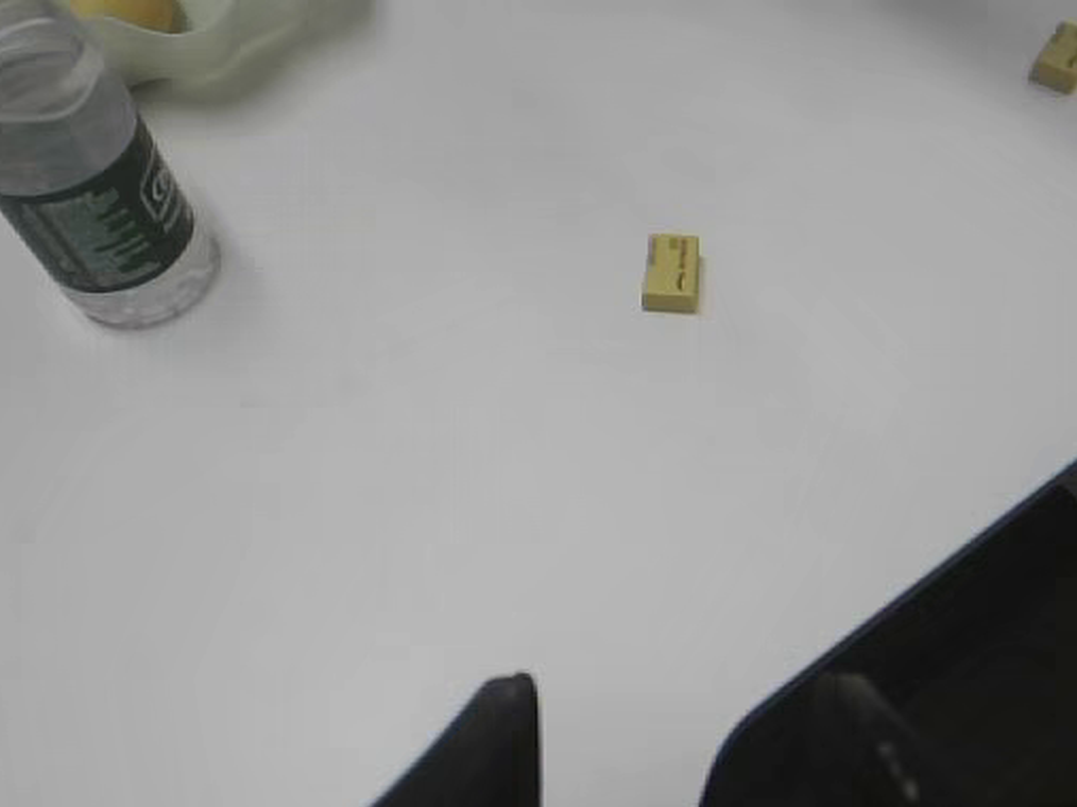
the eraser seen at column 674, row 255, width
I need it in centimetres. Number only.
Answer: 2.1
